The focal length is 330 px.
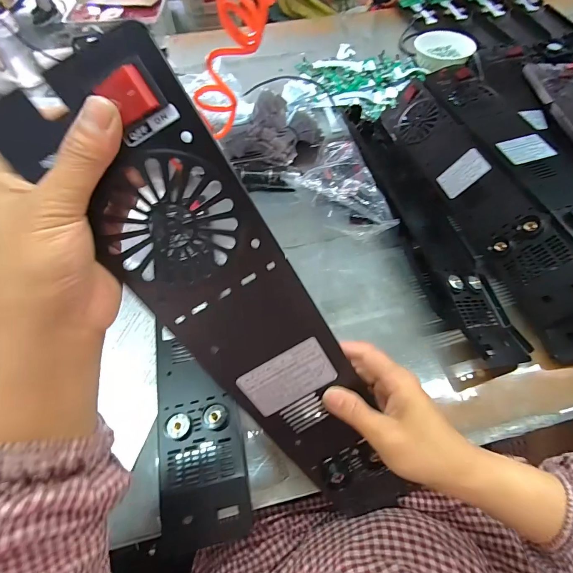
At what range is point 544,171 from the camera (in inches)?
18.77

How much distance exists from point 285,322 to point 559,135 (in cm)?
56.9

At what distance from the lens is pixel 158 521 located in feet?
1.219

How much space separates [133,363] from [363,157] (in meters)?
0.515

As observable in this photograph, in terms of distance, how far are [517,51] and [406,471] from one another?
2.727 feet

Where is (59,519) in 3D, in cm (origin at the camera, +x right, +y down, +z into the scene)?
(-12.4, 12.7, 18.7)

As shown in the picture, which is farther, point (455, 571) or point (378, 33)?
point (378, 33)

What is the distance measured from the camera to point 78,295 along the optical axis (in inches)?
6.78

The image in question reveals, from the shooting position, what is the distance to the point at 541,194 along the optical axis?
18.12 inches

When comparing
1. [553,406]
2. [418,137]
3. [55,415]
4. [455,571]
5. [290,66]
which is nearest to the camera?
[55,415]

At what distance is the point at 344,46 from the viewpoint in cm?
95.1

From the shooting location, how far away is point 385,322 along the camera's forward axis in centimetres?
48.7

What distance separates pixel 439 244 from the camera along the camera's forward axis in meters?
0.523

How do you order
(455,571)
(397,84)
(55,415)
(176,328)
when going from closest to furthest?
(55,415) < (176,328) < (455,571) < (397,84)

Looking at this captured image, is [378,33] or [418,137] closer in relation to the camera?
[418,137]

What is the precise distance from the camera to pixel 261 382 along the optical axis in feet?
0.874

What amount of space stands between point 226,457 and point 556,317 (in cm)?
46.7

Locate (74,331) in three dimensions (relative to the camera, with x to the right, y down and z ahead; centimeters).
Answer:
(-11.0, 2.3, 17.6)

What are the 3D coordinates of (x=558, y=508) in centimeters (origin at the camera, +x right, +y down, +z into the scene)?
(19.6, 16.0, 24.0)

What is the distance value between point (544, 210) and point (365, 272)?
10.07 inches

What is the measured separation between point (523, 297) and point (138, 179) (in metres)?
0.517

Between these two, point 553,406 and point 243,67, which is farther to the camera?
point 243,67

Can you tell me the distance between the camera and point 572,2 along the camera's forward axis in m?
1.048
